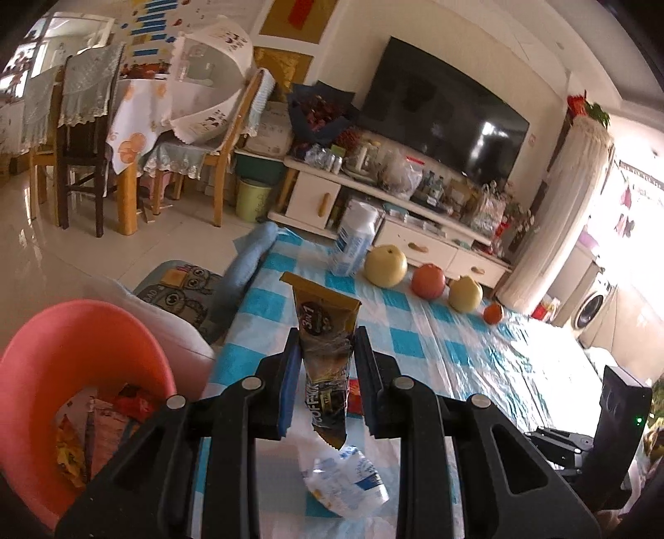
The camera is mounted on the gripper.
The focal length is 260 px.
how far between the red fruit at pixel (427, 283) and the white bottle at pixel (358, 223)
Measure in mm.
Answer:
194 millimetres.
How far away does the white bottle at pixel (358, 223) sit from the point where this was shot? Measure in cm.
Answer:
42.0 centimetres.
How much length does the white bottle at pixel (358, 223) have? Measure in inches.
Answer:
5.5 inches.
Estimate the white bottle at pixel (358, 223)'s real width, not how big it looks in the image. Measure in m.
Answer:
0.057 metres.
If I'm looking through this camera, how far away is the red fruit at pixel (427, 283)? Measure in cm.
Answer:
48.6 centimetres.
